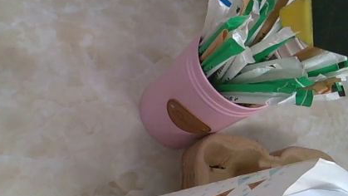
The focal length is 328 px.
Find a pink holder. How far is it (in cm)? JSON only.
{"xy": [178, 112], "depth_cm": 36.7}
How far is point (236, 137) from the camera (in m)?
0.386
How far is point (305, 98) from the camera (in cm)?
25.1
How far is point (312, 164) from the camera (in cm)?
16.5
